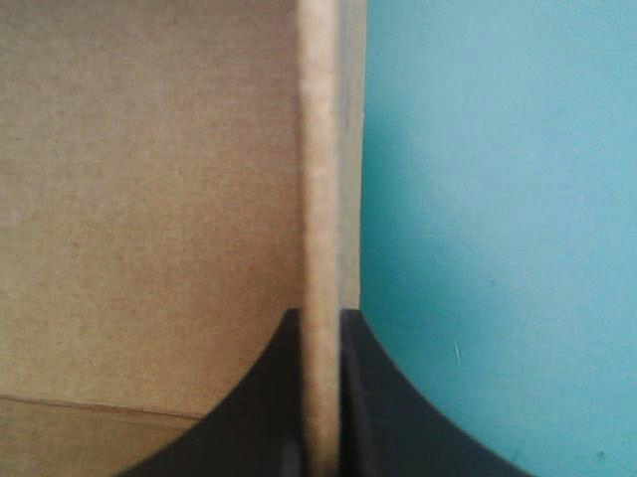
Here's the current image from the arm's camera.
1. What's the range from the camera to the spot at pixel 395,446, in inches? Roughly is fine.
roughly 3 inches
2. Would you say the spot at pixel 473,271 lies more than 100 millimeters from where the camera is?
yes
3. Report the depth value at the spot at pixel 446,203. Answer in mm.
roughly 249 millimeters
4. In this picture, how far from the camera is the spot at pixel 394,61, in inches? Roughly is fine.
roughly 10 inches
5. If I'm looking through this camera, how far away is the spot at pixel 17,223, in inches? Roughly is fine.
roughly 8 inches
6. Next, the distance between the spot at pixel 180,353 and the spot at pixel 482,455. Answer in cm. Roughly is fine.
roughly 15 centimeters
